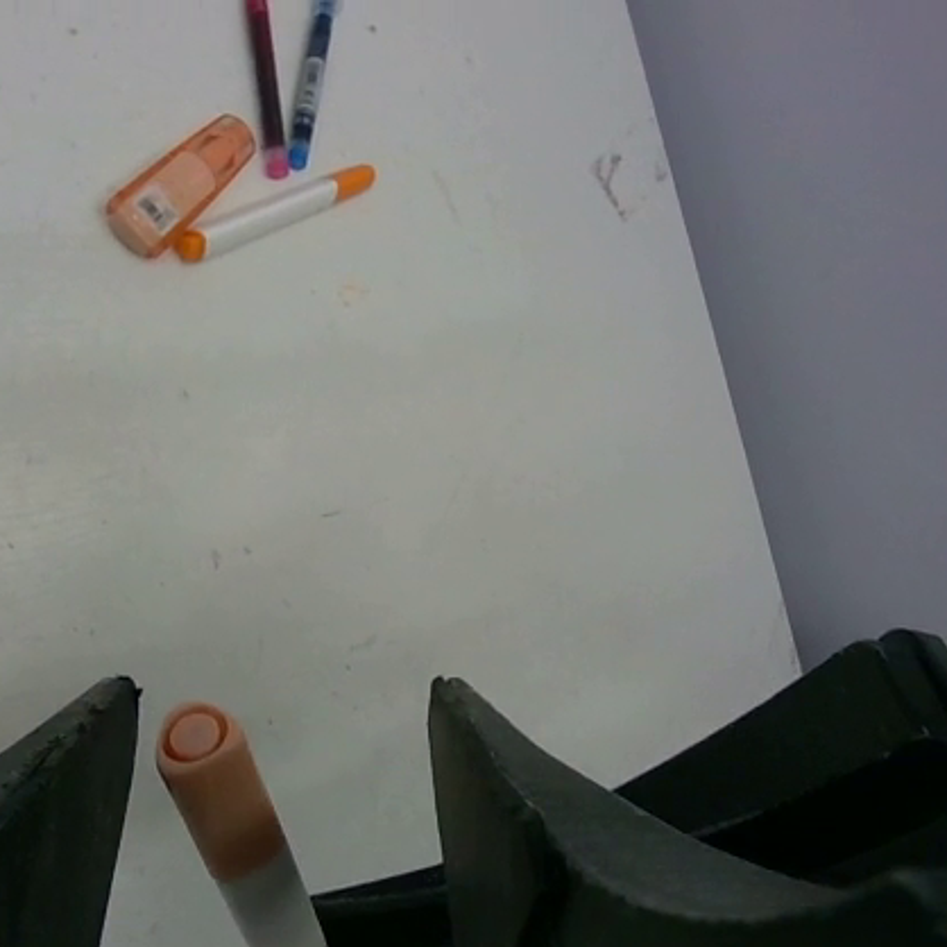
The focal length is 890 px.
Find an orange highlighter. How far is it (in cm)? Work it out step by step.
Location: (150, 214)
Edges: (160, 159), (207, 205)
Span in the image = √((207 − 160)² + (205 − 159)²) = 66 px
Real span ≈ 2.4 cm
Depth = focal length × real span ÷ span in the image = 890 × 2.4 ÷ 66 = 32.4 cm
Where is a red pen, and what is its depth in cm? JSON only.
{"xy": [270, 112], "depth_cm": 39.2}
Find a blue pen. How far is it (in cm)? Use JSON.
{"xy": [316, 57], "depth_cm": 41.4}
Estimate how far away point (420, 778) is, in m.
0.395
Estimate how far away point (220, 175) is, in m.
0.362
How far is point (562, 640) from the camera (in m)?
0.474
